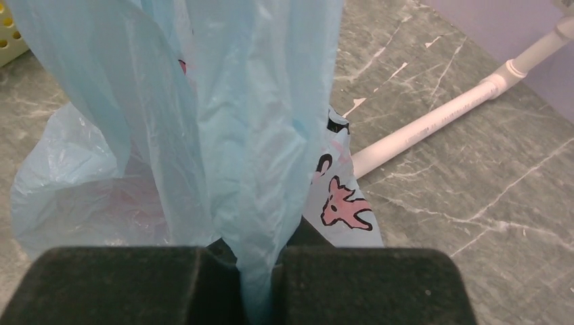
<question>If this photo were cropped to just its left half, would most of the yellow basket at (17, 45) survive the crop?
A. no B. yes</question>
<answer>B. yes</answer>
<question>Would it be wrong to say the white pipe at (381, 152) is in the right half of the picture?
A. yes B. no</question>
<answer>B. no</answer>
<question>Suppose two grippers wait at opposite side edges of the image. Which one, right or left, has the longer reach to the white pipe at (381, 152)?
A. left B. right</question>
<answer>A. left</answer>
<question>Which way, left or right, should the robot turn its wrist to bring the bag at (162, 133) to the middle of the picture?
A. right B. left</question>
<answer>B. left</answer>
